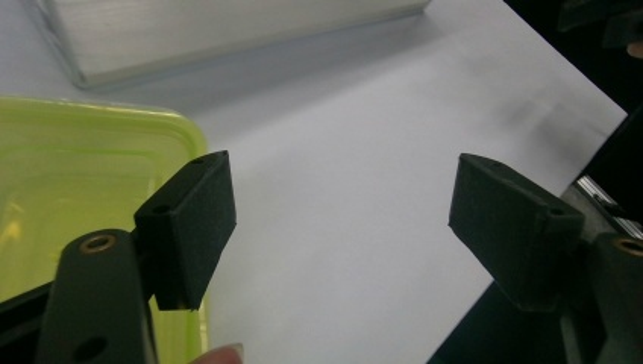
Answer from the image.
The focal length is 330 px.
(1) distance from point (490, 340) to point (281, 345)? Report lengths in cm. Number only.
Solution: 15
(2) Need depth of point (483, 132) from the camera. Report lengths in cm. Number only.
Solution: 35
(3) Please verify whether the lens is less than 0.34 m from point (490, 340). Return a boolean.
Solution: True
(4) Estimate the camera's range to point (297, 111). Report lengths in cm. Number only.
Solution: 27
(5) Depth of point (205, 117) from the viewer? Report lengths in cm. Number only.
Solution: 24
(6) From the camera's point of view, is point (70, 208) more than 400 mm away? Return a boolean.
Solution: False
